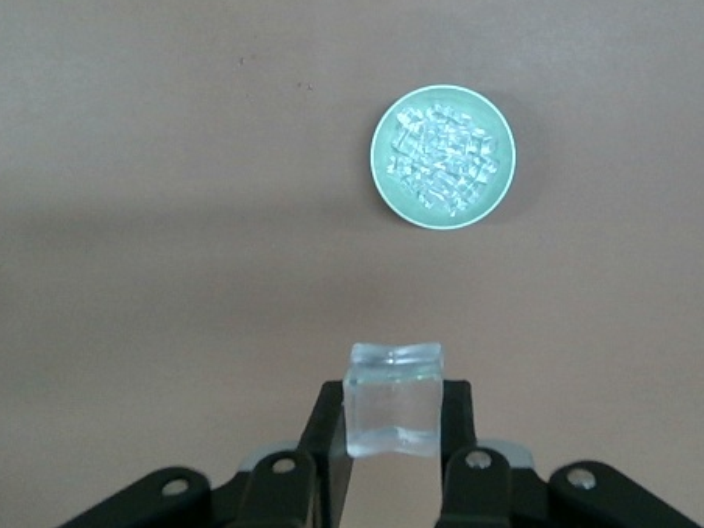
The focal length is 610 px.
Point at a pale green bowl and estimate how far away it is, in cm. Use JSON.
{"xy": [443, 162], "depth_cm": 58.6}
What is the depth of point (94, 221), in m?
0.619
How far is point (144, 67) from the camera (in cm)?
59.7
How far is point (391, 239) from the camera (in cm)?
62.3
